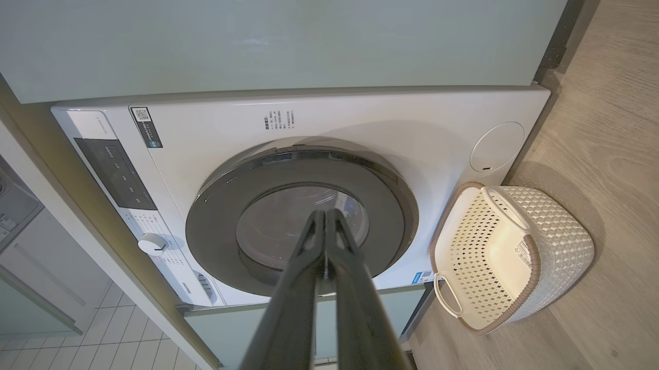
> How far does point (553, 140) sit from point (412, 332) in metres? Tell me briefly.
Looks like 1.036 meters.
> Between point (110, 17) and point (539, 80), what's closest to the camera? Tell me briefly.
Point (110, 17) is closest.
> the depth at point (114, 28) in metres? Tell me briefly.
0.265 meters or so.
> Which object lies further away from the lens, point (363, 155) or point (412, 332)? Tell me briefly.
Point (412, 332), by depth.
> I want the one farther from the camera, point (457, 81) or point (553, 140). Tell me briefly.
It would be point (553, 140).
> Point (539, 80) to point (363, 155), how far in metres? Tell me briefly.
It comes to 0.344 meters.
